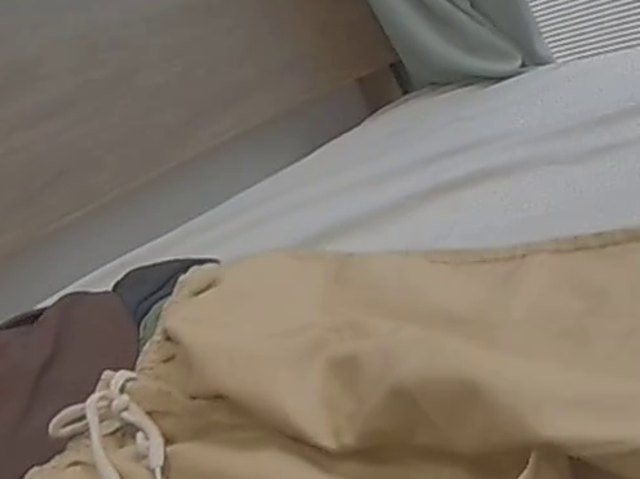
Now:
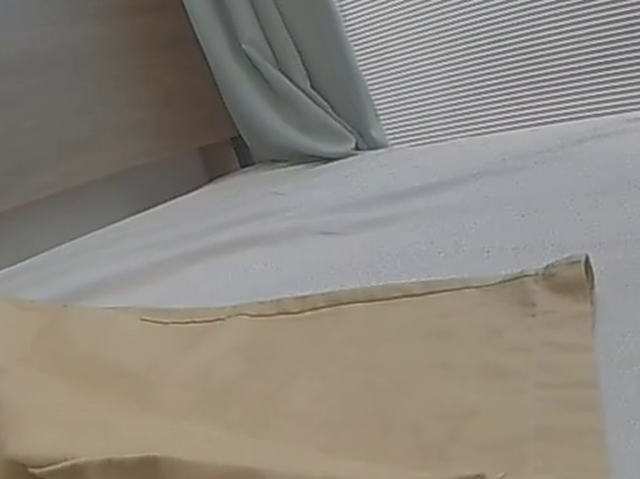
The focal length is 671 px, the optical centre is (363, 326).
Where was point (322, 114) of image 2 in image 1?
[486, 33]
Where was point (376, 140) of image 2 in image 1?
[542, 55]
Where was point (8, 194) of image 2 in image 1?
[188, 143]
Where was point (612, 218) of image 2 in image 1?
out of view
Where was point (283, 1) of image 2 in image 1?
out of view
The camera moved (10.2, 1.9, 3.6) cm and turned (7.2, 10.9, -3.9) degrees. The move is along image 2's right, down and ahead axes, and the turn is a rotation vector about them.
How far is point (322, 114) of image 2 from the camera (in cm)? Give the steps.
Match in image 1: (486, 33)
Lens distortion: too large to triangulate
Depth ≈ 122.2 cm
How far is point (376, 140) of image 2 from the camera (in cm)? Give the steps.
Match in image 1: (542, 55)
Lens distortion: too large to triangulate
Depth ≈ 126.8 cm
